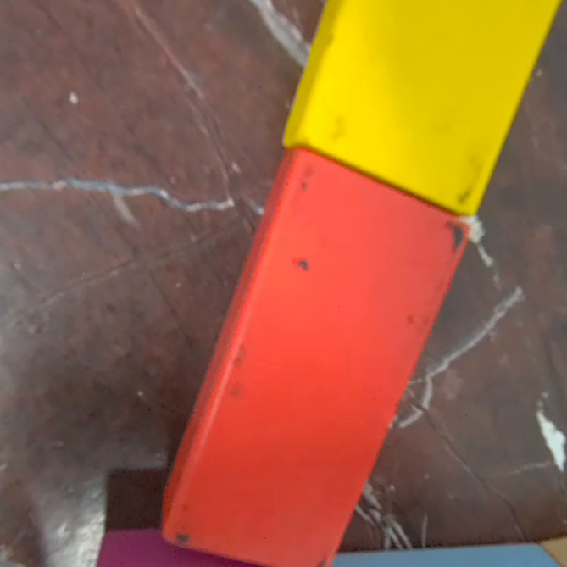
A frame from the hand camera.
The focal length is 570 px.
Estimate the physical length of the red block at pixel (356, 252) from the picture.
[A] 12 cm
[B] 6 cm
B
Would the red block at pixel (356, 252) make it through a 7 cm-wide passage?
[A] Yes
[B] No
A
